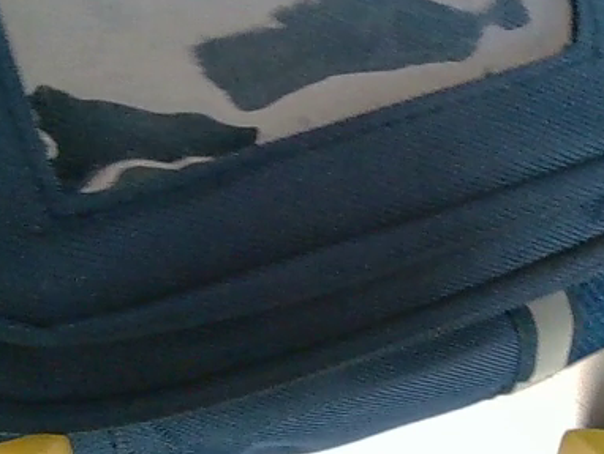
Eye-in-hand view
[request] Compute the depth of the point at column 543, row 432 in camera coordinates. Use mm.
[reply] It's roughly 221 millimetres from the lens.
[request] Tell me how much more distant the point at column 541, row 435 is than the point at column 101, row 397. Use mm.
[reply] Approximately 126 millimetres.
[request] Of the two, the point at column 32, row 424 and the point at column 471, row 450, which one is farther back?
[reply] Looks like the point at column 471, row 450.
